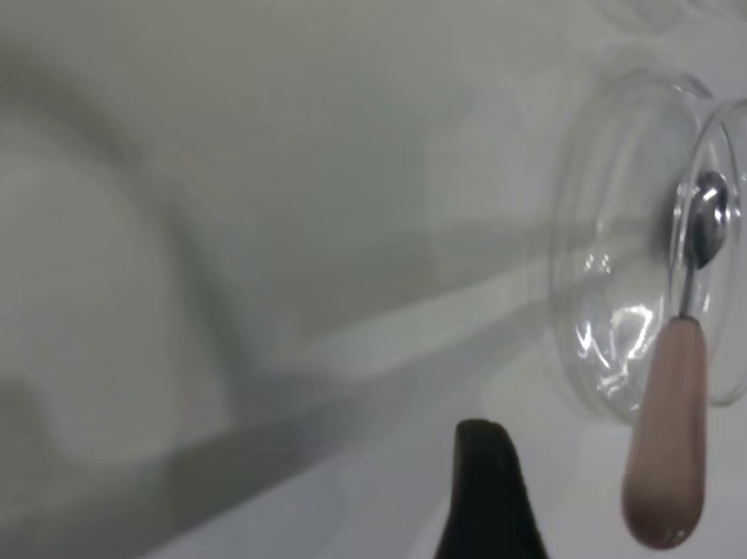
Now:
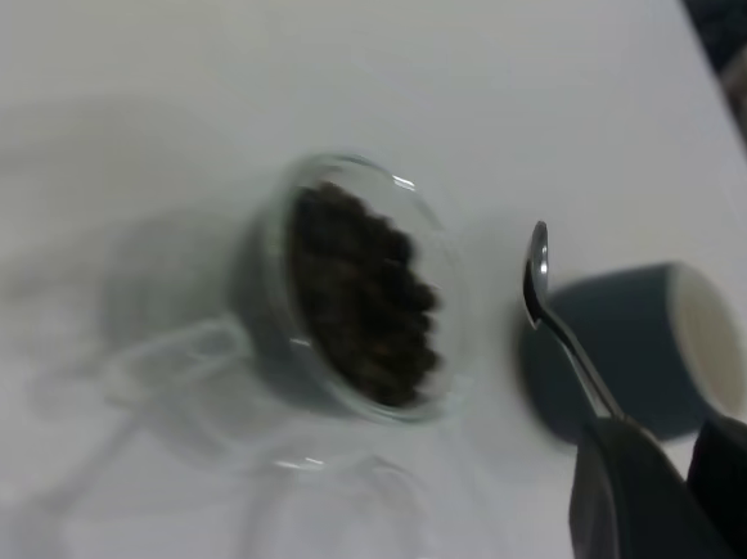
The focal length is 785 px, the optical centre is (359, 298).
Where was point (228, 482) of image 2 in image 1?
[590, 21]
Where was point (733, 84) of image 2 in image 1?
out of view
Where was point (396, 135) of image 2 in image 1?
out of view
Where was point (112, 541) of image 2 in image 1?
[465, 6]
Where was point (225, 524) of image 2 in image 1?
[575, 78]
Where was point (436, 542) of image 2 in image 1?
[733, 248]
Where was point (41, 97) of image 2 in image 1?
out of view
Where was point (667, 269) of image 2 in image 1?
out of view
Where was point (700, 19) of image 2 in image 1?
out of view
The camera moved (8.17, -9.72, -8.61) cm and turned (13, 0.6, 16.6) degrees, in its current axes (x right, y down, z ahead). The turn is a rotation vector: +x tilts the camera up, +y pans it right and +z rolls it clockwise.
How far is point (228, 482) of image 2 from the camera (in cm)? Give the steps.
Same point in image 1: (590, 21)
Lens distortion: small
Without the rotation = (590, 21) rotated by (-13, -0.6, -16.6) degrees = (509, 159)
Shift in y = 159 - 482 = -323 px
Pixels from centre = 159 - 298 = -139 px
Depth = (focal length · move down - pixels from centre · move ahead) / shift = (785 · (-9.72) - (-139) · (-8.61)) / (-323) = (-7630.2 - 1196.79) / (-323) = -8826.99 / (-323) = 27.3 cm
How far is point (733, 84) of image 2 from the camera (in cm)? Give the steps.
Same point in image 1: out of view, so can't triangulate
Depth by eye ≈ 106.2 cm
